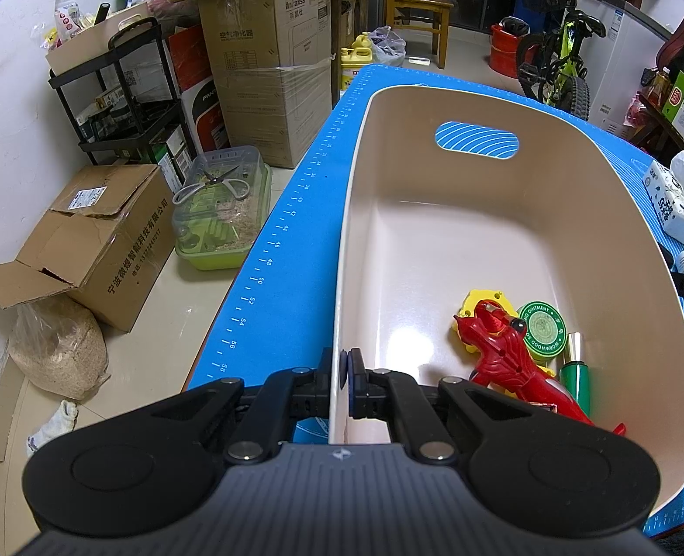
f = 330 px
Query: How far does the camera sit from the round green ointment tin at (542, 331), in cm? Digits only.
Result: 21.7
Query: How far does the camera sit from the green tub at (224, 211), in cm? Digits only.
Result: 74.1
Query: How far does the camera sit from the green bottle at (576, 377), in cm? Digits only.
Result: 19.1
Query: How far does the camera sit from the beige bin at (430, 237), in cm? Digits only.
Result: 29.1
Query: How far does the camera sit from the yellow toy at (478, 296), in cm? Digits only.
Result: 23.7
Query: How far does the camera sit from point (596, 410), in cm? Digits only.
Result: 17.2
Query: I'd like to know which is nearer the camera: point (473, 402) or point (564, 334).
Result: point (473, 402)
